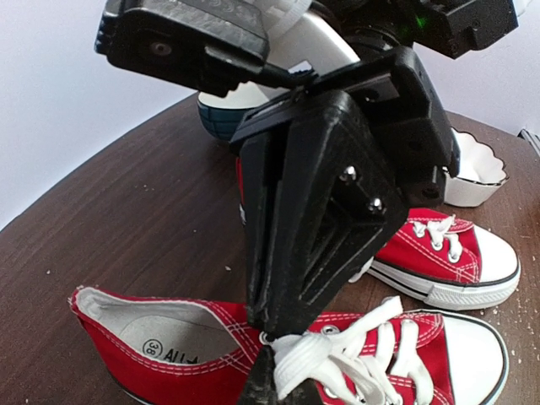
[request] If a printer prints this photo starting from its bottom edge, which of the white rubber toe cap seen at (499, 257) or the insole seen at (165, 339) gets printed first?
[reply] the insole
[request] In a horizontally flipped print of this photo, which half, right or left, should you tell a friend to check for the shoe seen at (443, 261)?
[reply] left
[request] To drag the insole away from the shoe, should I pull it rightward in the picture?
[reply] no
[request] If the insole were nudged slightly rightward in the image, would it get farther sideways from the white rubber toe cap seen at (499, 257)?
[reply] no
[request] After a quarter turn clockwise of the image, which of the insole or the white rubber toe cap seen at (499, 257) lies closer to the left edge?
[reply] the insole
